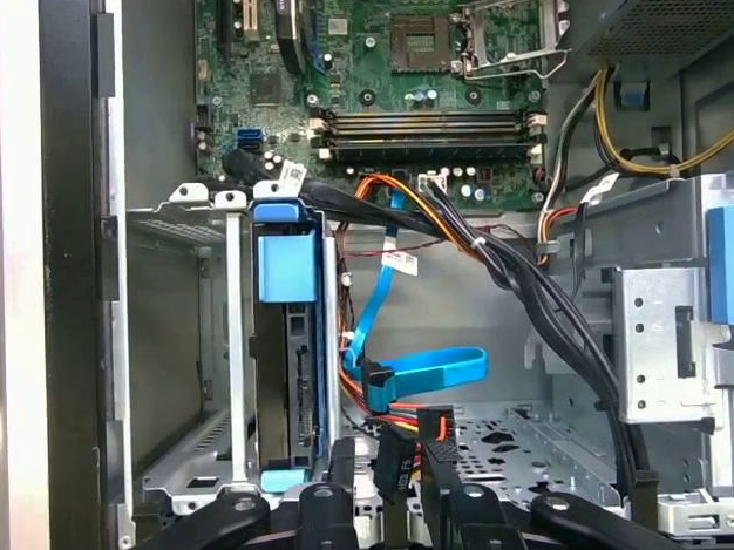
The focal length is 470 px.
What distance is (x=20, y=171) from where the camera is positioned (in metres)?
0.338

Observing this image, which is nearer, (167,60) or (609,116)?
(167,60)

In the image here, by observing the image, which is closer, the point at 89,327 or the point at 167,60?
the point at 89,327

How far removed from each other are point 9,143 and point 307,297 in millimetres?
306

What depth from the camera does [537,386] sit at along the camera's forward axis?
0.343 m

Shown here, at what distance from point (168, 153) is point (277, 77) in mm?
105

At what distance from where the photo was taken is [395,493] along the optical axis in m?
0.168

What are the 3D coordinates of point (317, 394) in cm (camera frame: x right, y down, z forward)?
(-2.1, 5.0, 19.1)

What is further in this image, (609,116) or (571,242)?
(609,116)

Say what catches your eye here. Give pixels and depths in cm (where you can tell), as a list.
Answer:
- disk [289, 371]: 18.7 cm
- cage [181, 346]: 29.0 cm
- blue flat cable [429, 368]

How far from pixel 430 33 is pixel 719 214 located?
22.9cm

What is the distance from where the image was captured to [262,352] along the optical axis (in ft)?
0.612

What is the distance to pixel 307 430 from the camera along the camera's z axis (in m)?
0.188

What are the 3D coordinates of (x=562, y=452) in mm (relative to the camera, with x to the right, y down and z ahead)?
(102, 93, 240)

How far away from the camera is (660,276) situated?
182mm

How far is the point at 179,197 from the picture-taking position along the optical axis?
0.181 meters

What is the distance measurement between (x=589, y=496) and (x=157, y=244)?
0.253 m

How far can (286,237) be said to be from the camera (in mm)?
183
